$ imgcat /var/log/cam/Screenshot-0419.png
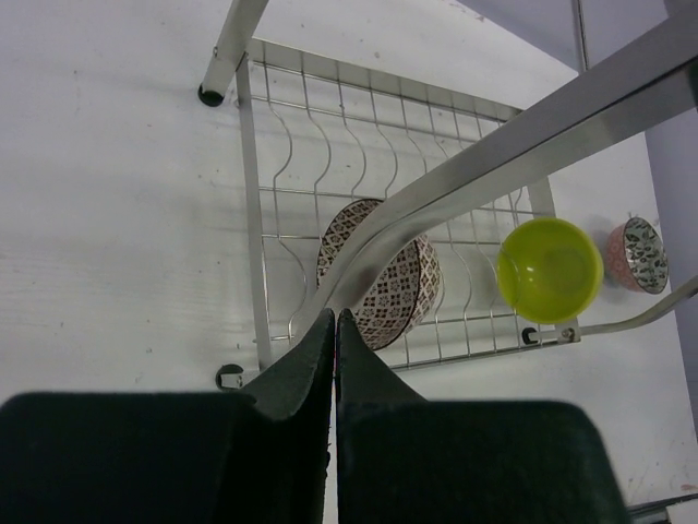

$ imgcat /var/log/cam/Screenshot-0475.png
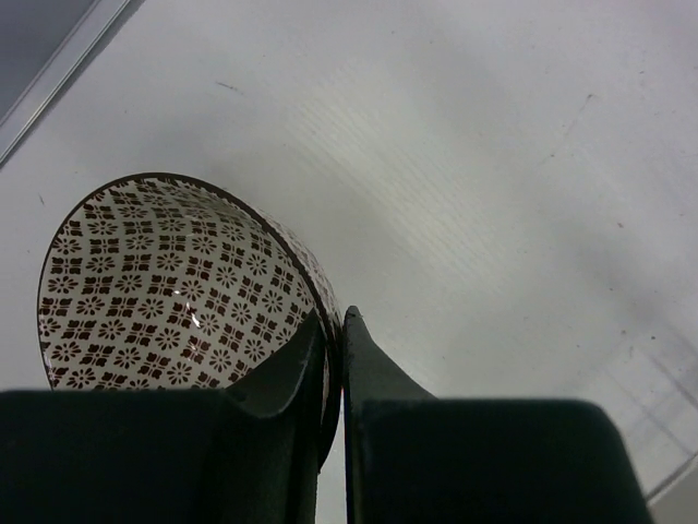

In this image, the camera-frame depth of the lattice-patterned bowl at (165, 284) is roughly 17 centimeters.
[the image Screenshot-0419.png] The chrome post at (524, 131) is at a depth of 11 centimeters.
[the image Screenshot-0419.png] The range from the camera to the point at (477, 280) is 52 centimeters.
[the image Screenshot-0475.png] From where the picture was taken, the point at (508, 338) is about 22 centimeters away.
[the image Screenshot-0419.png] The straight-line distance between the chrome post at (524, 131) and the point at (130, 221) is 32 centimeters.
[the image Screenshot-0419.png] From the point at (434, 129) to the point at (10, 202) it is 44 centimeters.
